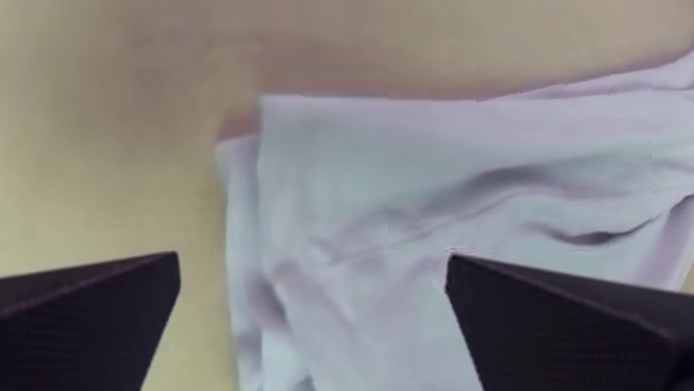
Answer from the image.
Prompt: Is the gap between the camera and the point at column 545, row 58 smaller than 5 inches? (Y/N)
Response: N

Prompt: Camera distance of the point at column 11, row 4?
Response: Estimated at 5.5 inches.

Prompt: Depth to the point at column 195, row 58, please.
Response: 6.9 inches.

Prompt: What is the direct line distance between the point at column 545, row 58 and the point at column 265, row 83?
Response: 7.6 inches or so.

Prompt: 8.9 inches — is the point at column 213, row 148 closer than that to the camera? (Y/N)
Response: Y

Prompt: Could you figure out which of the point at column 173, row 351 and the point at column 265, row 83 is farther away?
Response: I think the point at column 265, row 83.

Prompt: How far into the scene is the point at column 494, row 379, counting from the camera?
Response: It's 3.6 inches away.

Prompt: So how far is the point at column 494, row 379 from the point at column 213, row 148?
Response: Straight line: 5.1 inches.

